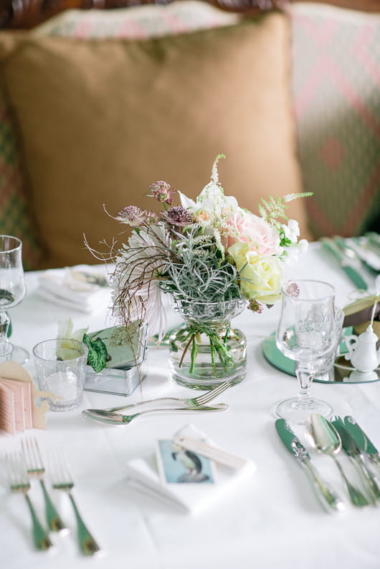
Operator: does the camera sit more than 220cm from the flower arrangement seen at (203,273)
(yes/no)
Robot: No
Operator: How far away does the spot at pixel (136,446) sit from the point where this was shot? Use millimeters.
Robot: 1066mm
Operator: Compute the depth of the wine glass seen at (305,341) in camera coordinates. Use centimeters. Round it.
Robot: 110cm
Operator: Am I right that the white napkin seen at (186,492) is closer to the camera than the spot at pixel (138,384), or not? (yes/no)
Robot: Yes
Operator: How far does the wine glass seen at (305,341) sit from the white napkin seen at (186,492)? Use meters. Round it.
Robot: 0.24m
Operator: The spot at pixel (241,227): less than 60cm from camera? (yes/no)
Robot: No
